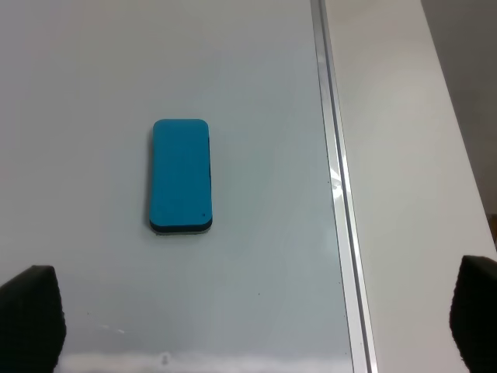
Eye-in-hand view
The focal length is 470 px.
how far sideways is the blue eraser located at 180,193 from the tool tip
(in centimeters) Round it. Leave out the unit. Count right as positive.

-5

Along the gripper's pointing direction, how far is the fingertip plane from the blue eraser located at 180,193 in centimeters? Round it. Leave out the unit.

28

